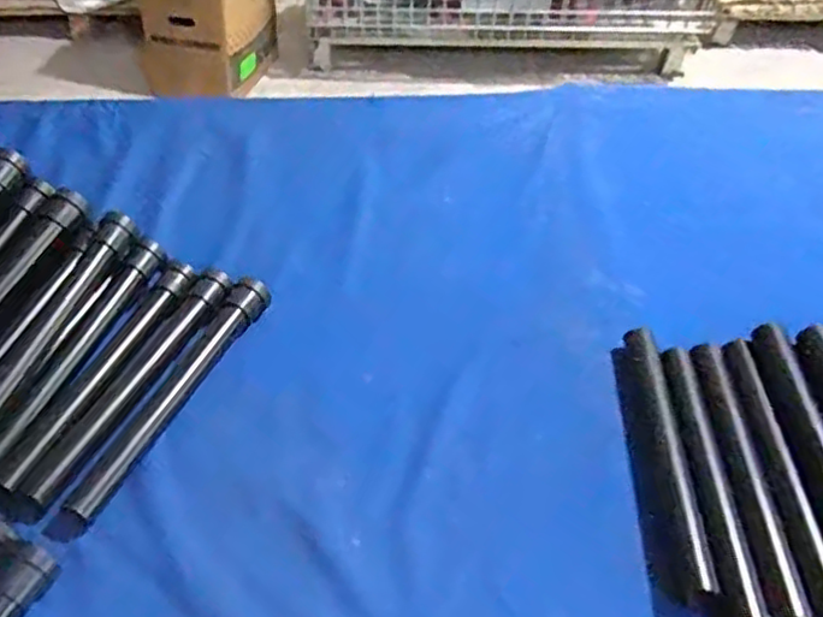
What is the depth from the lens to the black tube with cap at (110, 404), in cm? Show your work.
Edge pixels: (225, 274), (26, 504)
Real span parallel to the image plane: about 24.5 cm
Apparent span = sqrt((225 - 26)^2 + (504 - 274)^2) = 304 px
Focal length: about 760 px
Depth = focal length * real span / apparent span = 760 * 24.5 / 304 = 61.2 cm
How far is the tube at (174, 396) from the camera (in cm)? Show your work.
Edge pixels: (262, 282), (70, 515)
Real span parallel to the image plane: about 23.9 cm
Apparent span = sqrt((262 - 70)^2 + (515 - 282)^2) = 302 px
Depth = focal length * real span / apparent span = 760 * 23.9 / 302 = 60.1 cm
